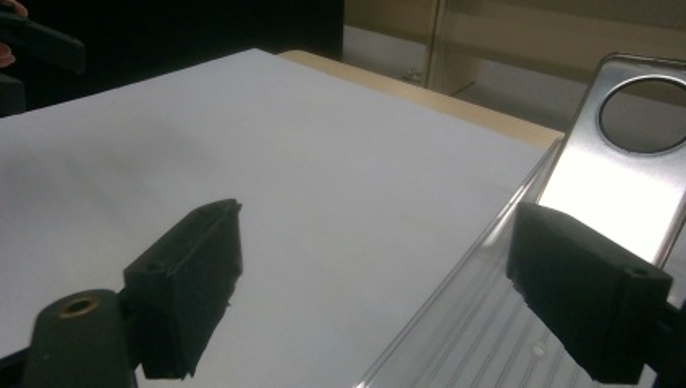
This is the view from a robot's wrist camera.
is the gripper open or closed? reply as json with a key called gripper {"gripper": "open"}
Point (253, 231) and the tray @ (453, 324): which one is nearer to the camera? tray @ (453, 324)
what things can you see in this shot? there's a white surface, a clear ridged plastic piece, a shiny silver plate with a round hole, two dark gripper fingers, and part of another dark device with someone's fingertips at the upper left.
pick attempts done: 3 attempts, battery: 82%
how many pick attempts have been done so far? 3 pick attempts have been done so far.
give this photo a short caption gripper over a white tabletop
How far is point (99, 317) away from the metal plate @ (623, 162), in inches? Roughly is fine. 11
